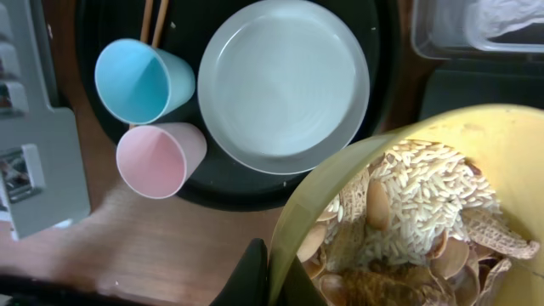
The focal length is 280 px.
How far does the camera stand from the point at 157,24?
12.35 inches

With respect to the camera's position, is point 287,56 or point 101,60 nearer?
point 101,60

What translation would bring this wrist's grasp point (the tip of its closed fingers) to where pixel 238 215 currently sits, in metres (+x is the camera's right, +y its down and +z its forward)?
(-0.042, 0.051, 0.283)

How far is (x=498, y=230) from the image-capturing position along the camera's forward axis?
0.138 m

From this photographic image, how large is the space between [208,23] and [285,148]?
0.168m

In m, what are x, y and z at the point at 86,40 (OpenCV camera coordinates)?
(-0.219, -0.134, 0.327)

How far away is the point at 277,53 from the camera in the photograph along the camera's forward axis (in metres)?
0.306

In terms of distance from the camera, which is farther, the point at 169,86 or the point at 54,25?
the point at 54,25

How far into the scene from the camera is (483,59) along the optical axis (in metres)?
0.276

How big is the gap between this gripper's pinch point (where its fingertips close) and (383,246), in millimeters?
69

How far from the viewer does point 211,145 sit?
352 millimetres

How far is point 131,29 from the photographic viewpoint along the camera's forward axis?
1.071 feet

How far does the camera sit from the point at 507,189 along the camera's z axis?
0.135 meters

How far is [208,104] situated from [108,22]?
15.8cm

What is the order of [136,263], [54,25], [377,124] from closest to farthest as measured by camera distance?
[377,124] < [54,25] < [136,263]

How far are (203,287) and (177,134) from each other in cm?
26.8

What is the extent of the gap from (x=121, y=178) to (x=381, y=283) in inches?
14.66

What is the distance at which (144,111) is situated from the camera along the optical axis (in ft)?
0.935

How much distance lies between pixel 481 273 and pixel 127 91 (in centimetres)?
32.3

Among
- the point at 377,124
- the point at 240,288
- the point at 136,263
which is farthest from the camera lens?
the point at 136,263

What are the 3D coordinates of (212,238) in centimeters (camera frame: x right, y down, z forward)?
(-8.2, 12.3, 39.5)

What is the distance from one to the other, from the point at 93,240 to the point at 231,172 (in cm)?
26.3

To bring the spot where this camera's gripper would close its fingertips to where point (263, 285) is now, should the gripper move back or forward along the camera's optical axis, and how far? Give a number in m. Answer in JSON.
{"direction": "back", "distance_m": 0.024}

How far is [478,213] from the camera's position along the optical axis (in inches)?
5.51

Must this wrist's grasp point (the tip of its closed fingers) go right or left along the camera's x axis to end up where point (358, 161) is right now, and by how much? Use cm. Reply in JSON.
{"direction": "right", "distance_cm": 2.8}

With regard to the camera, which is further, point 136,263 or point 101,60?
point 136,263

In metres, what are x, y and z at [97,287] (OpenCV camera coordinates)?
(-0.289, 0.227, 0.458)
